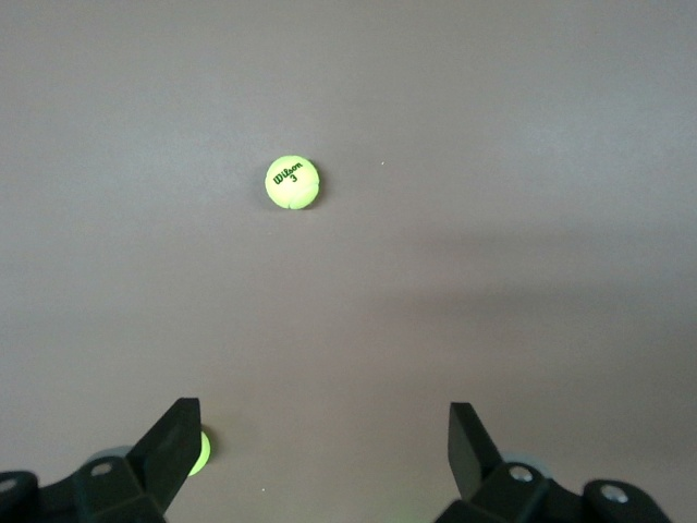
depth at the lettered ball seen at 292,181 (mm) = 518
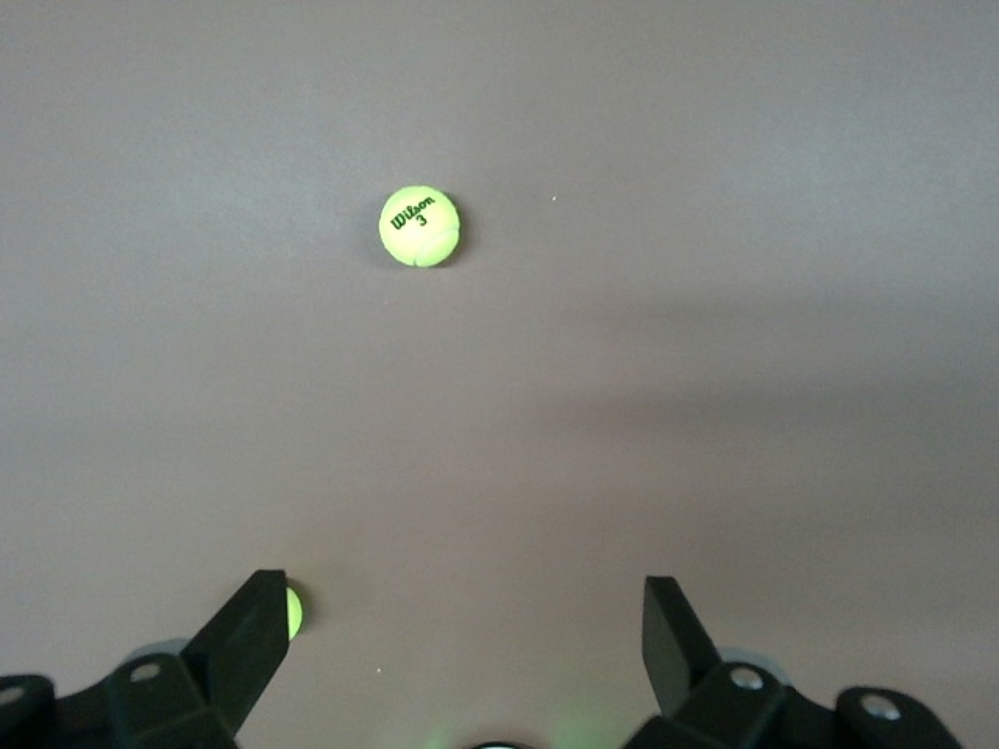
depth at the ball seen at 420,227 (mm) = 496
